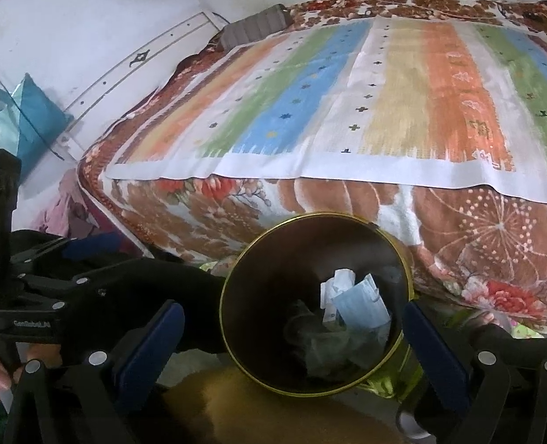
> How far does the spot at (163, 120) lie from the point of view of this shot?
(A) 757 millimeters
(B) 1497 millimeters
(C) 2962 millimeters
A
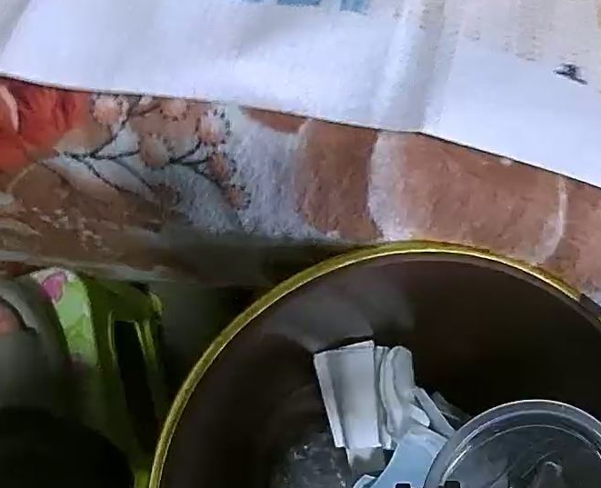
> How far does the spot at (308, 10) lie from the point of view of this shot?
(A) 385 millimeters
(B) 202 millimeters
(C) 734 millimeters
B
